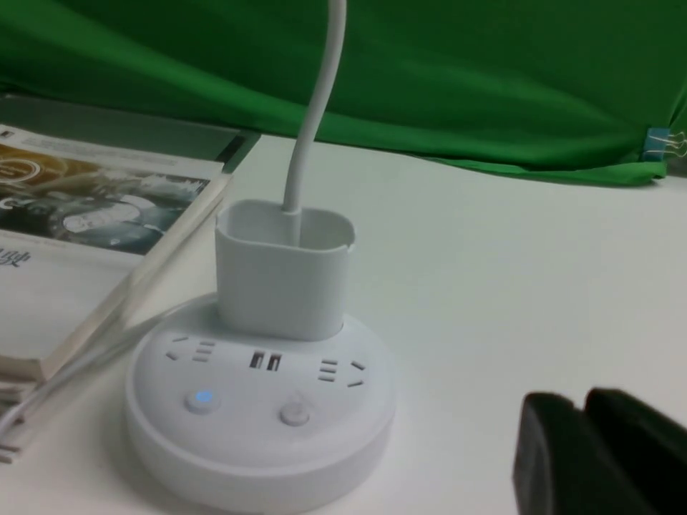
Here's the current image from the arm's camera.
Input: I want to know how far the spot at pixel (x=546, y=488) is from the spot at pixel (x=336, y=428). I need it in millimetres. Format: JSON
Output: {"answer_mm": 188}
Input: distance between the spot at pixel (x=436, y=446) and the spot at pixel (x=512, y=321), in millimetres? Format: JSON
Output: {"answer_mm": 126}
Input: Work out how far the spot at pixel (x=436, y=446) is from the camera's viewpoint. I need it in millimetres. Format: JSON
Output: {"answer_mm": 326}
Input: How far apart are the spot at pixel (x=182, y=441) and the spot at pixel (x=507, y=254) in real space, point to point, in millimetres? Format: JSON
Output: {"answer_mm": 301}
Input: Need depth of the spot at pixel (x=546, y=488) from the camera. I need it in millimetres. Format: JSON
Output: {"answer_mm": 103}
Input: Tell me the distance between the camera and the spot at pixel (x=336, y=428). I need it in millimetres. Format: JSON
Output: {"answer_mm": 284}
